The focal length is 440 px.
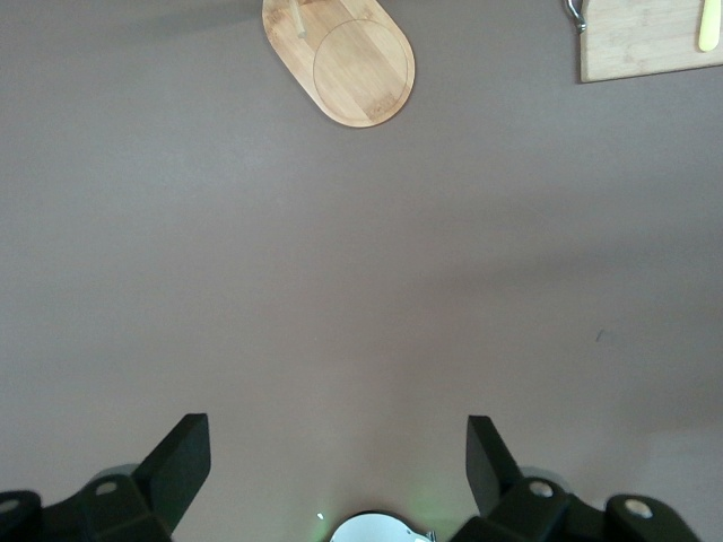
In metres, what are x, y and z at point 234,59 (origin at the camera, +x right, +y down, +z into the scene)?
(-0.168, -0.279, 0.560)

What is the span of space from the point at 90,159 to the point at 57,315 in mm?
237

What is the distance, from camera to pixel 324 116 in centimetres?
57.5

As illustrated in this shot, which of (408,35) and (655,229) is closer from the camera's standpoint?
(408,35)

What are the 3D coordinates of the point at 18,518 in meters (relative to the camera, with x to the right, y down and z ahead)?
(-0.074, 0.052, 0.094)

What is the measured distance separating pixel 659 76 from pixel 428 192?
1.076 ft

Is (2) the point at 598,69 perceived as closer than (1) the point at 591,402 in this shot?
Yes

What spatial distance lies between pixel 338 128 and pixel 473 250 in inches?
9.78

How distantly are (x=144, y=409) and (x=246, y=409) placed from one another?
0.161 metres

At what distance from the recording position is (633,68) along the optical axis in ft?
1.785

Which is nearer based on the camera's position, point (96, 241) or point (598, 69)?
point (598, 69)

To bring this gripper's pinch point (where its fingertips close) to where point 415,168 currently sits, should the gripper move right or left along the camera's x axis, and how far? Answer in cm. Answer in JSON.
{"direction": "right", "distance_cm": 7.8}

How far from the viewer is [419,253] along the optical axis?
2.014ft

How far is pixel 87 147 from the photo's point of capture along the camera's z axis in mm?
586

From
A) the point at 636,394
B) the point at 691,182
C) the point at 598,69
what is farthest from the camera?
the point at 636,394

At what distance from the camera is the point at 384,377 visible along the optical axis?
25.86 inches

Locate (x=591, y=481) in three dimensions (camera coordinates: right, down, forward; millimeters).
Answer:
(362, 329, 693)

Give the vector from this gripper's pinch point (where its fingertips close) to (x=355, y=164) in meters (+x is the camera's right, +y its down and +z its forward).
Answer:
(-0.003, -0.212, 0.424)

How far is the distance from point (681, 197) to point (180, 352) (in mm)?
745

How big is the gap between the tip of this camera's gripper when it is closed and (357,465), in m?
0.579

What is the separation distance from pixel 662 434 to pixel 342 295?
0.541 m

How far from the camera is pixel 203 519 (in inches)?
28.25

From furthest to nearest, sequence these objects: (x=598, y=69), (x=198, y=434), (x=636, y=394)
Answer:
(x=636, y=394) > (x=598, y=69) > (x=198, y=434)

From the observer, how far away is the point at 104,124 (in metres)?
0.579

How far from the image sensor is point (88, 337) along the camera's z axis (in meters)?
0.647

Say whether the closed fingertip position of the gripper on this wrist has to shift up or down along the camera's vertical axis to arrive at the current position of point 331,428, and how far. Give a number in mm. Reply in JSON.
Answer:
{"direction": "down", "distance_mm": 174}

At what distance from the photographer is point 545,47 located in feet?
1.814
